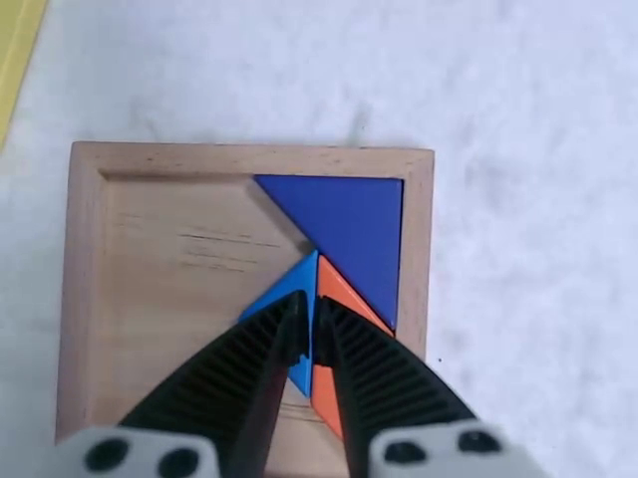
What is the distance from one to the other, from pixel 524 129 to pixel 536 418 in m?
0.10

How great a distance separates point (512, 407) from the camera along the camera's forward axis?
149 mm

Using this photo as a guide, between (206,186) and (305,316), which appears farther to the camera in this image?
(206,186)

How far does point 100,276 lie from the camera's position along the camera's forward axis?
0.15m

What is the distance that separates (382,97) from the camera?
0.15 metres

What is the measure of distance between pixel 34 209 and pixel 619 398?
208 mm

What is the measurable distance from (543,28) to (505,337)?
103 mm

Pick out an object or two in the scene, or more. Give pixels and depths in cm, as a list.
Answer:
- square wooden tray [85, 299]: 15.3 cm

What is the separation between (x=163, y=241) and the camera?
0.15 meters

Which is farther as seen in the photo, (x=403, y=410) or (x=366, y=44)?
(x=366, y=44)

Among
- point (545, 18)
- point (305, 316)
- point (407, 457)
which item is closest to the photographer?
point (407, 457)

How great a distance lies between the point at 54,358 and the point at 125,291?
3.5 cm

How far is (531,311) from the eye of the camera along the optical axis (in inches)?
5.85

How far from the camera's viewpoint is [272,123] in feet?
0.51

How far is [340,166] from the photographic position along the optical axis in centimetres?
14.3

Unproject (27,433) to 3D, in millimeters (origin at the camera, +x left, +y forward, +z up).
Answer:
(106, 157, -68)

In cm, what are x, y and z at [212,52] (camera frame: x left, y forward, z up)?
(4.0, 15.6, 6.5)

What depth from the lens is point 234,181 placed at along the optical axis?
15.1 centimetres
